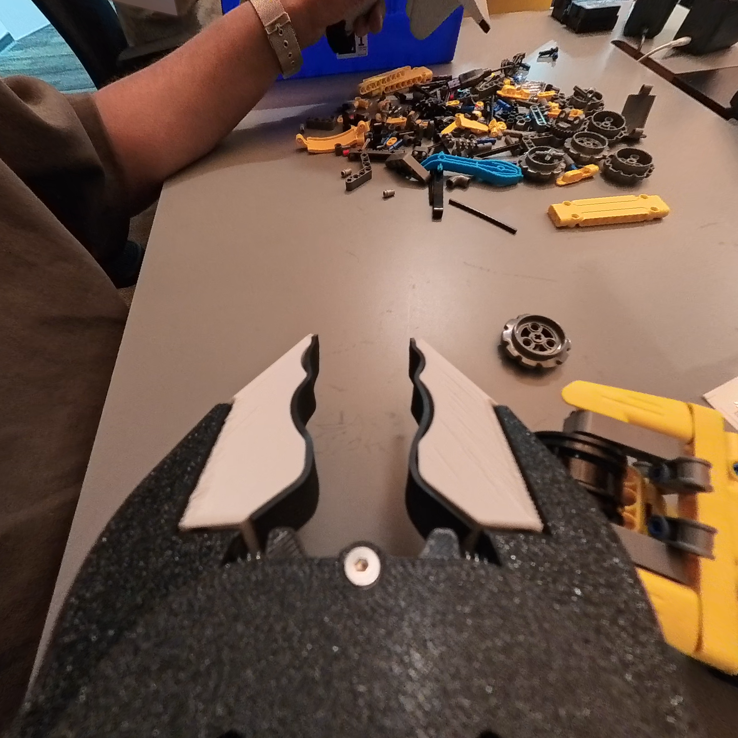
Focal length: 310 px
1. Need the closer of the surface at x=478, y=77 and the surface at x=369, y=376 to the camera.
The surface at x=369, y=376
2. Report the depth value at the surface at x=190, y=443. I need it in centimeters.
Roughly 8.0cm
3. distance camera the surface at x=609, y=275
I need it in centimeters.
Roughly 22.8cm
